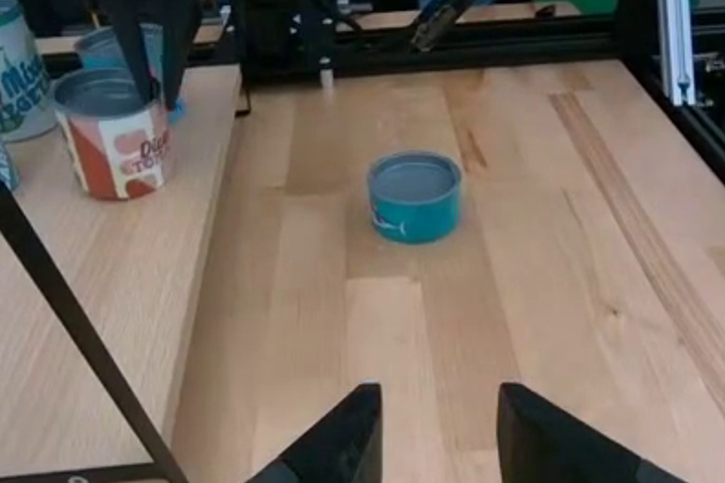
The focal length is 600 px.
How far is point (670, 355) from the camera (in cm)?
32.8
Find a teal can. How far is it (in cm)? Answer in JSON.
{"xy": [416, 178], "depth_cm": 41.2}
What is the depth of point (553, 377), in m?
0.320
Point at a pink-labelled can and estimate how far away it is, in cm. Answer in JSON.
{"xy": [114, 128], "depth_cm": 34.4}
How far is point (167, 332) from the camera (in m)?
0.301
